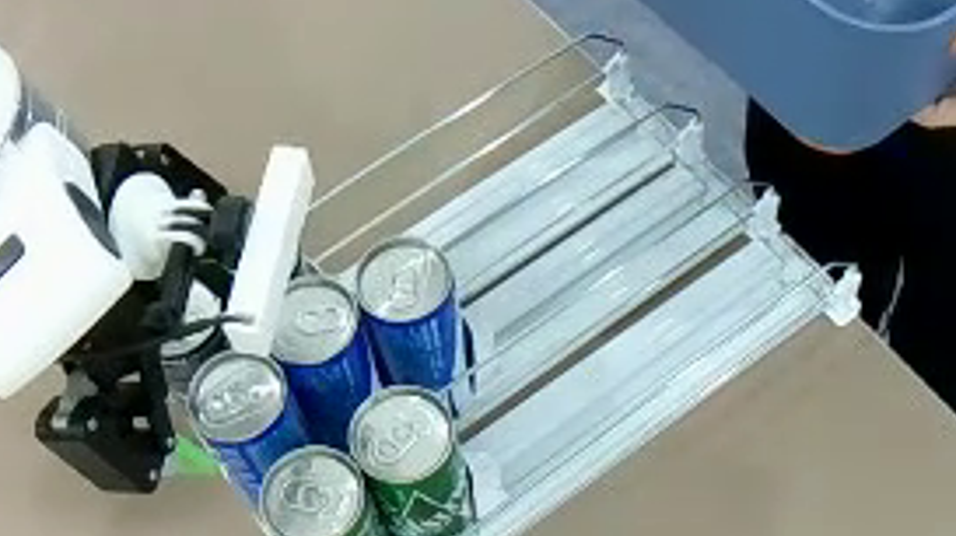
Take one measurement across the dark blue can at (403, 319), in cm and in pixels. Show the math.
Actual span: about 4.9 cm
Endpoints: (368, 331), (458, 302)
Span in the image = sqrt((458 - 368)^2 + (331 - 302)^2) = 95 px
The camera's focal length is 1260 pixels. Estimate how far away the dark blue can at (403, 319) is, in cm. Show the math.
Depth = focal length * actual span / span in the image = 1260 * 4.9 / 95 = 65.0 cm
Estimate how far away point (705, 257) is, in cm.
81.1
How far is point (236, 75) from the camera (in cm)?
88.7
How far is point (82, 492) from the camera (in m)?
0.745
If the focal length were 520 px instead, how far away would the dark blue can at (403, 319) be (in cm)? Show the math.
Depth = focal length * actual span / span in the image = 520 * 4.9 / 95 = 26.8 cm
